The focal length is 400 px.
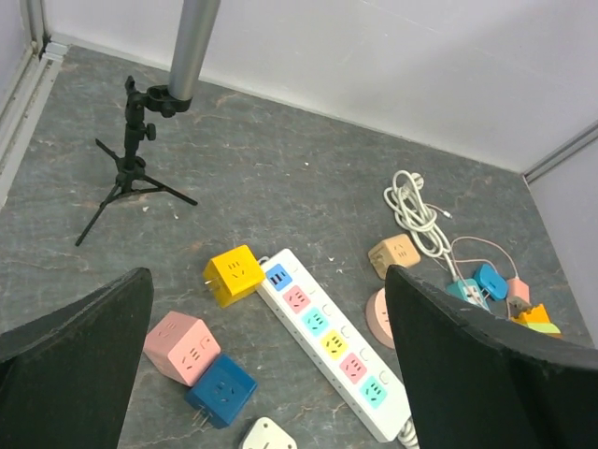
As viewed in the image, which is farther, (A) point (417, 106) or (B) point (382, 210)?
(A) point (417, 106)

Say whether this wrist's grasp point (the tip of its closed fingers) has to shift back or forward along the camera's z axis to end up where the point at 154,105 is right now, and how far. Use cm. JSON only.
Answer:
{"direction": "forward", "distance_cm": 30.8}

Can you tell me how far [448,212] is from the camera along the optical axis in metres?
0.885

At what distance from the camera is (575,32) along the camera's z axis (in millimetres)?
784

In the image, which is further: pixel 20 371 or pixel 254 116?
pixel 254 116

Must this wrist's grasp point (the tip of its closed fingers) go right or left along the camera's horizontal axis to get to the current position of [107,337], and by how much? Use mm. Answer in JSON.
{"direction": "left", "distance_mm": 39}

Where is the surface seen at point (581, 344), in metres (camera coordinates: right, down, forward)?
(0.570, 0.243, 0.849)

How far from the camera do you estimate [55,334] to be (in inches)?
3.23

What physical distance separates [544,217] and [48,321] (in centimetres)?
118.5

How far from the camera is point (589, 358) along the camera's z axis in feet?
0.232

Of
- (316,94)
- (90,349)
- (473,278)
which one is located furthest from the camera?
(316,94)

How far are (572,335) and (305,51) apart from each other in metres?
0.779

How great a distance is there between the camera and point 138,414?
46.4cm

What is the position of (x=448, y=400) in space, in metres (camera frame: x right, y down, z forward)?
(0.036, 0.042, 0.099)

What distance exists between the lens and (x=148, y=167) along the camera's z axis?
637 mm

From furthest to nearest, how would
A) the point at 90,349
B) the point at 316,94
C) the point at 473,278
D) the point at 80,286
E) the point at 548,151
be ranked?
the point at 548,151 > the point at 316,94 > the point at 473,278 > the point at 80,286 > the point at 90,349

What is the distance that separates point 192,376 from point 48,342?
16.58 inches

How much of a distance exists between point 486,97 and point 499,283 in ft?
1.317

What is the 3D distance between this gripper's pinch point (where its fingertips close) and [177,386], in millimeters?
419

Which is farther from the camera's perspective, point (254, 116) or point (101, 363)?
point (254, 116)

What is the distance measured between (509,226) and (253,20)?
28.05 inches

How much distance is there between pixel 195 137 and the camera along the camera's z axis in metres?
0.709

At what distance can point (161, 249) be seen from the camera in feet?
1.895

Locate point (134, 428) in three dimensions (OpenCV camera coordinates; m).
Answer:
(-0.193, 0.238, 0.455)

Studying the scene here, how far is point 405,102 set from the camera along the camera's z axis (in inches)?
35.24

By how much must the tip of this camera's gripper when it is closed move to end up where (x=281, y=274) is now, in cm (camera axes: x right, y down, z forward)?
(-1.5, 5.6, 45.7)

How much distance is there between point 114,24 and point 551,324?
3.209ft
